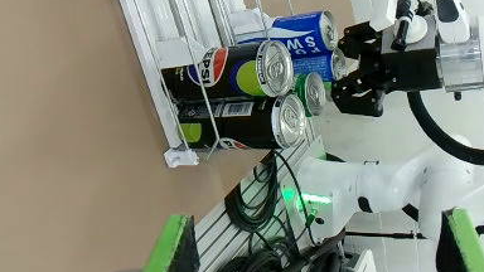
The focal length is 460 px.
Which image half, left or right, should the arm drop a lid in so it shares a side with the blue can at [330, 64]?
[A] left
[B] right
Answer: B
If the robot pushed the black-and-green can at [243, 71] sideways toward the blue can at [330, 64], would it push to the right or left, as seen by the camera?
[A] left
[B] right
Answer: B
